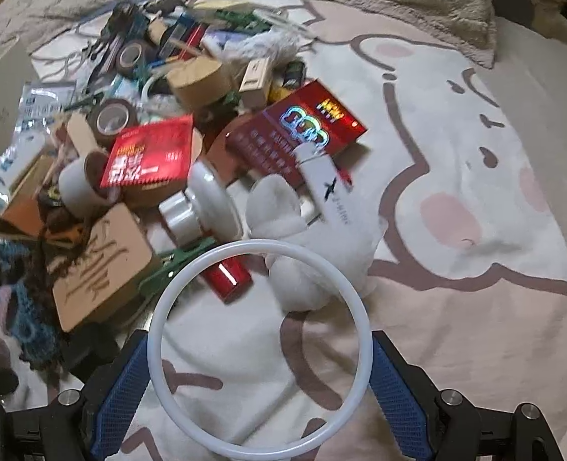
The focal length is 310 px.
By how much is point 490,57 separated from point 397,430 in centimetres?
46.4

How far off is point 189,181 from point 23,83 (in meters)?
0.327

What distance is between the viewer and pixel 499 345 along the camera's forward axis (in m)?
0.141

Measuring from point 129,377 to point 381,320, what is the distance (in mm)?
125

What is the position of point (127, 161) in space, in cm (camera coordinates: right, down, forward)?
(-10.3, -4.8, 18.8)

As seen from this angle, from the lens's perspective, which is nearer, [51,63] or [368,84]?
[368,84]

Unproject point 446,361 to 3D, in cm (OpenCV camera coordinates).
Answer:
(8.8, 6.7, 14.0)

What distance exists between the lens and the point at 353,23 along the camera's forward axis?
12.82 inches

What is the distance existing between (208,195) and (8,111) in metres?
0.321

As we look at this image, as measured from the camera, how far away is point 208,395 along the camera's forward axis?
141 millimetres

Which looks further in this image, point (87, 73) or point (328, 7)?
point (328, 7)

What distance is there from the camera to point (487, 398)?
4.99 inches

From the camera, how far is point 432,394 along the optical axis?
73mm

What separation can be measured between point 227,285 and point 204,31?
0.265 metres

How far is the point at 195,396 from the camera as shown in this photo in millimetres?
141

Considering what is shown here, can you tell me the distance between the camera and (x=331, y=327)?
155mm

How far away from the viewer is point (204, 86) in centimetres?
20.4

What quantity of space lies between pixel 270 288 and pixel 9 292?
0.169m

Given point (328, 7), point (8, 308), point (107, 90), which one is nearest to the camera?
point (8, 308)

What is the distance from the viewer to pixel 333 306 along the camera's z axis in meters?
0.160

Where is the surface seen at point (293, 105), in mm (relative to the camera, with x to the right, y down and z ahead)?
(8, -83, 197)

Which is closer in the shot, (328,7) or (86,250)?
(86,250)

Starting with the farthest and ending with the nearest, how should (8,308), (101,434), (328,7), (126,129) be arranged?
(328,7), (126,129), (8,308), (101,434)
